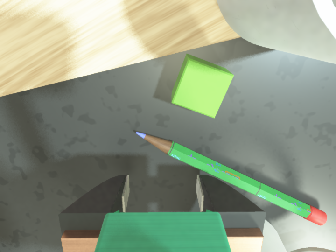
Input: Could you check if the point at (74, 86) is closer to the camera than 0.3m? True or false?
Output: true
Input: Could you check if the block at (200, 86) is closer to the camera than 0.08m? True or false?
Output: false
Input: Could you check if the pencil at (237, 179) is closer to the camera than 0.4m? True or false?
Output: true
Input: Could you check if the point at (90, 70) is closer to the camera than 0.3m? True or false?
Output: true
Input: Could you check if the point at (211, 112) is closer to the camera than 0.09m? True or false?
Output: false
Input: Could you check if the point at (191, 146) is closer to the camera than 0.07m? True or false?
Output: false
